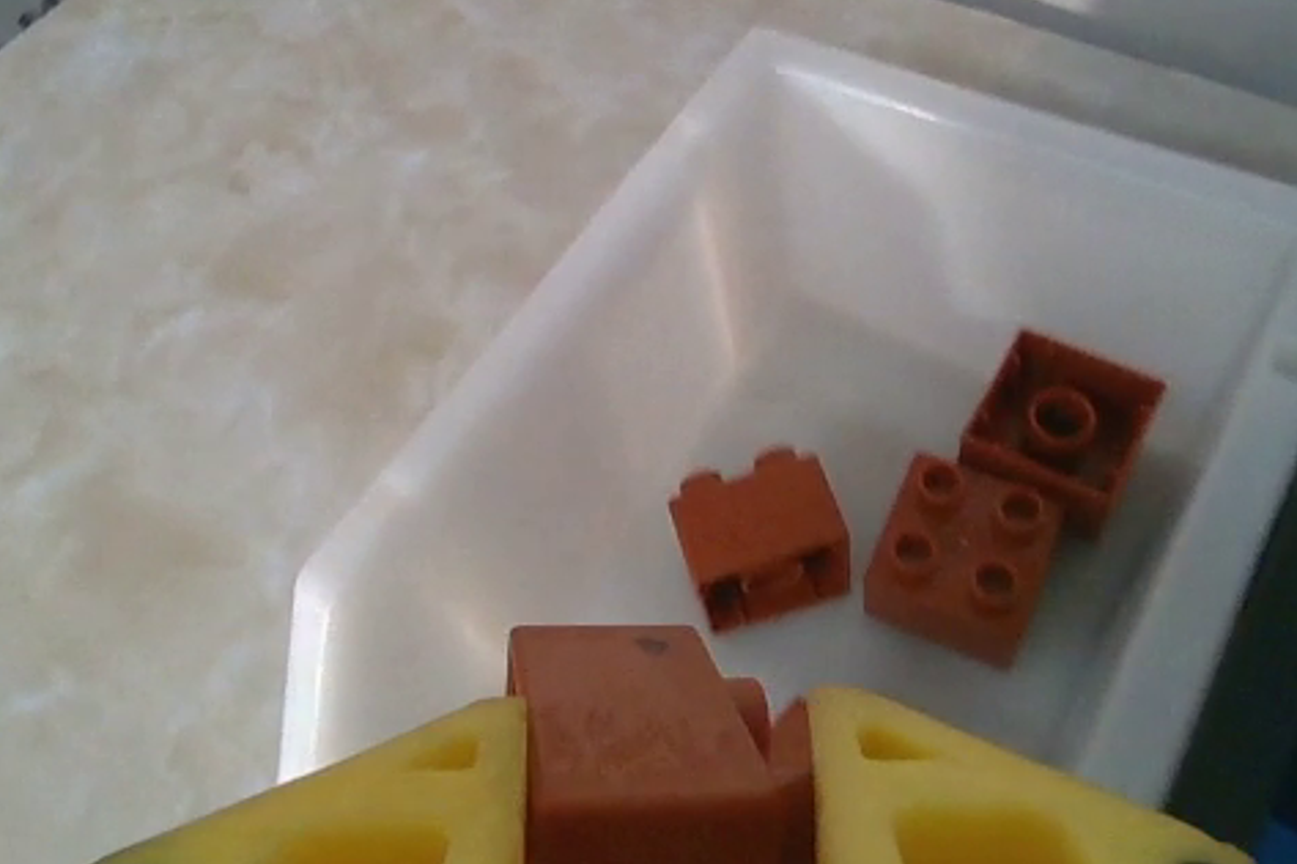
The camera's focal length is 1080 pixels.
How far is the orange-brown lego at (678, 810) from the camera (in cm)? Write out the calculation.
Actual span: about 1.9 cm
Endpoints: (527, 810), (813, 810)
Span in the image = 813 - 527 = 286 px
Depth = focal length * actual span / span in the image = 1080 * 1.9 / 286 = 7.2 cm
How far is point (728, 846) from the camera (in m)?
0.08
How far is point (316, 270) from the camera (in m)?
0.31
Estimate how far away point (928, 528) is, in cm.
21.6
